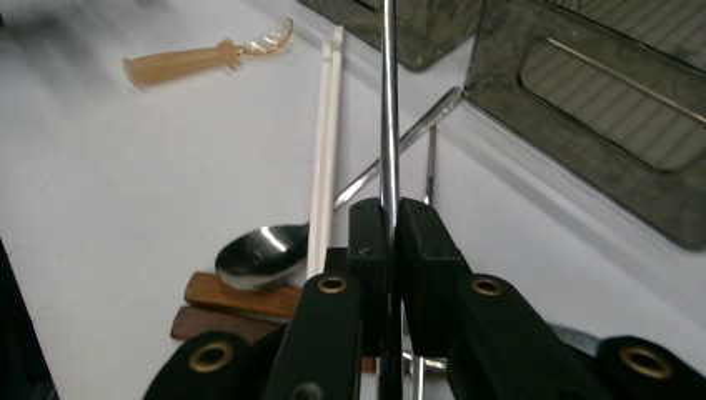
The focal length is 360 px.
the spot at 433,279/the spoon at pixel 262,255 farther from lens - The spoon at pixel 262,255
